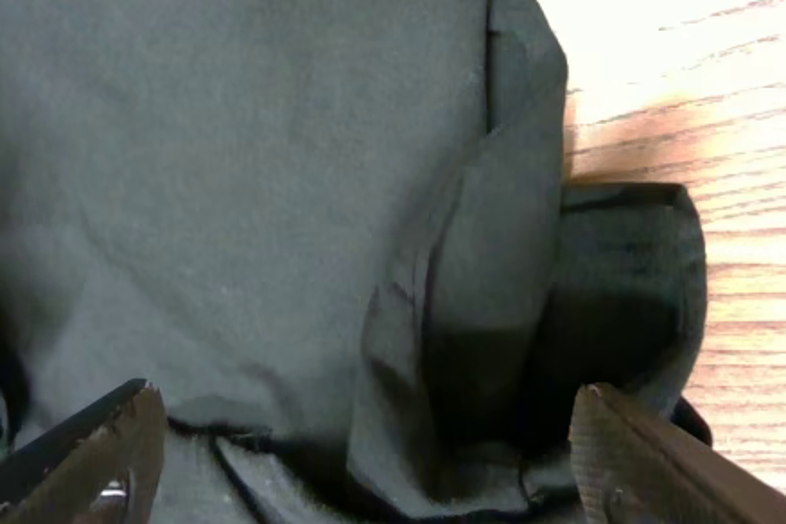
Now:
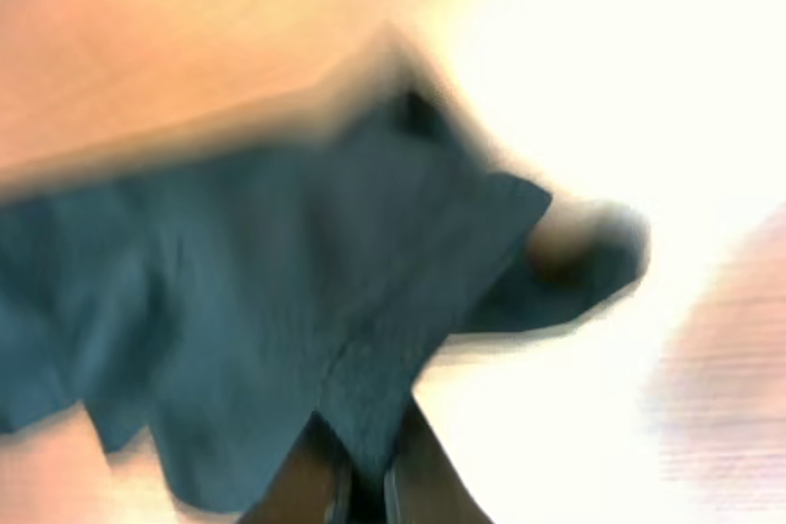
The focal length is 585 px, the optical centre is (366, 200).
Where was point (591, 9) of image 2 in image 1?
out of view
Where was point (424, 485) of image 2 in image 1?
on the gripper
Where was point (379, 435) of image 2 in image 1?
on the gripper
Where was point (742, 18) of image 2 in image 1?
out of view
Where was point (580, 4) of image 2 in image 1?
out of view
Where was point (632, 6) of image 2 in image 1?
out of view
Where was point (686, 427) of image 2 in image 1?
out of view
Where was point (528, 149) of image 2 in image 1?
out of view
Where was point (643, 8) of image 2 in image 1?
out of view
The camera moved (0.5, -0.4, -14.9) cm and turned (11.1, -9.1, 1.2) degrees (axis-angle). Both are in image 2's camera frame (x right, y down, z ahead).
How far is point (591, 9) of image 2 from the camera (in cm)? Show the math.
Same point in image 1: out of view, so can't triangulate
Estimated depth ≈ 29.8 cm
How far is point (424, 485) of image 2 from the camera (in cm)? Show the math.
Same point in image 1: it moves with the camera, so can't triangulate
Estimated depth ≈ 6.0 cm
